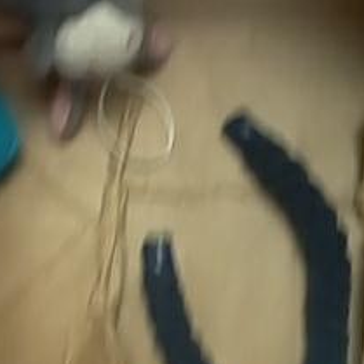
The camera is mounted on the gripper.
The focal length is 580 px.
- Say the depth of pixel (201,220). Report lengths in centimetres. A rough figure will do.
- 25 centimetres.
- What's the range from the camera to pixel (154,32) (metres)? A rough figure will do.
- 0.25 metres.
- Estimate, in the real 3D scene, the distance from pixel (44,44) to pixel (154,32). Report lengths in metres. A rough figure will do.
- 0.05 metres.
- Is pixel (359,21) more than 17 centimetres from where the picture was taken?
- Yes.
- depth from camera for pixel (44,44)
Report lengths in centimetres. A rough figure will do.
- 21 centimetres.
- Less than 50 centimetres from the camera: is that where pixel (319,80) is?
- Yes.
